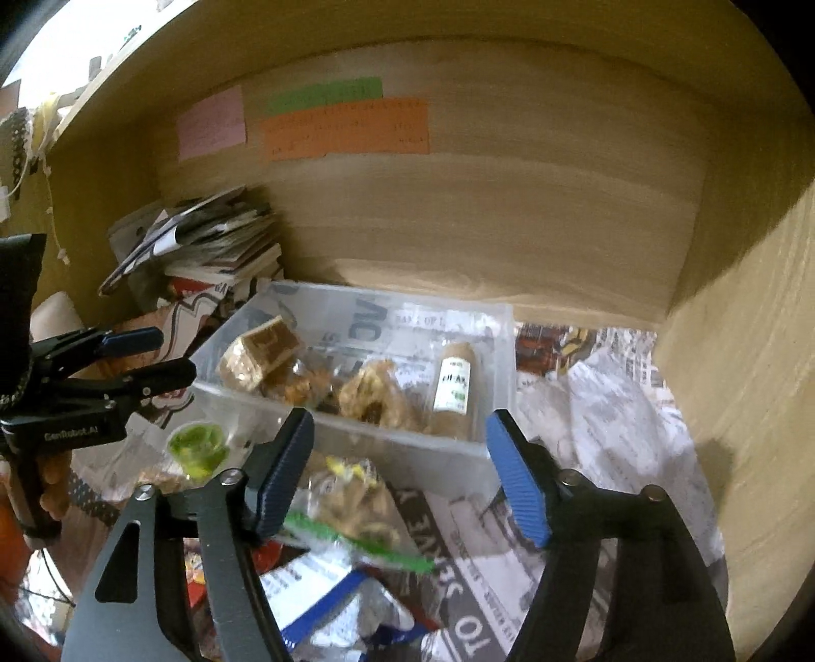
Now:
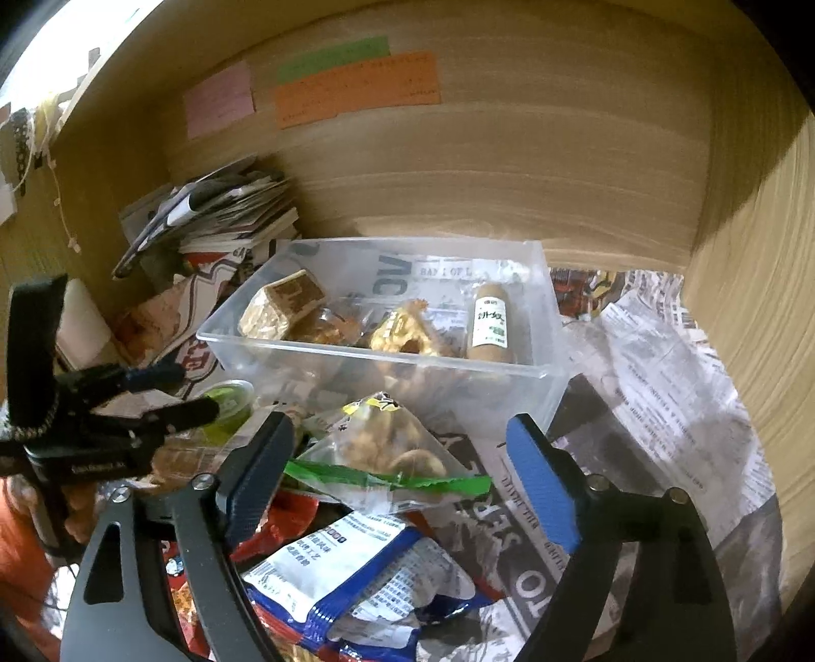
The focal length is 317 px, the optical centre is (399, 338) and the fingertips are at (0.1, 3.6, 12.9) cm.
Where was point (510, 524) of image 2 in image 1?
[454, 575]
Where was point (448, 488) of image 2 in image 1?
[401, 561]
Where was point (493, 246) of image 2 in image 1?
[467, 305]
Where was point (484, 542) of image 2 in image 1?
[429, 588]
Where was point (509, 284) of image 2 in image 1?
[480, 338]
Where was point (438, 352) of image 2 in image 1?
[398, 416]
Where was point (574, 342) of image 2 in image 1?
[536, 403]
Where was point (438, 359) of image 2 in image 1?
[395, 431]
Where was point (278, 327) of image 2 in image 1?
[253, 375]
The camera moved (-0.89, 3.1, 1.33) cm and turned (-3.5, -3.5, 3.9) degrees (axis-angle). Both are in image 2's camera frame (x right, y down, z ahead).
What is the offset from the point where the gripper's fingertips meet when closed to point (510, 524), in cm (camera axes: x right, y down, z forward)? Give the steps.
Match in image 1: (454, 575)
Lens distortion: too large to triangulate
Estimated depth ≈ 14.8 cm
Right of the camera ≈ 6.3 cm
Down from the camera ≈ 10.5 cm
From the fingertips = (right, down, depth) - fingertips = (6.3, 10.5, 14.8) - (0.1, 3.6, 12.9) = (6.2, 6.9, 1.9) cm
Between the fingers? no
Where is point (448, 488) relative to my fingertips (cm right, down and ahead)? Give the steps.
Match in image 1: (401, 561)
Lens distortion: too large to triangulate
Estimated depth ≈ 11.7 cm
Right of the camera ≈ 2.0 cm
Down from the camera ≈ 6.1 cm
From the fingertips = (right, down, depth) - fingertips = (2.0, 6.1, 11.7) - (0.1, 3.6, 12.9) = (1.9, 2.5, -1.2) cm
Between the fingers? no
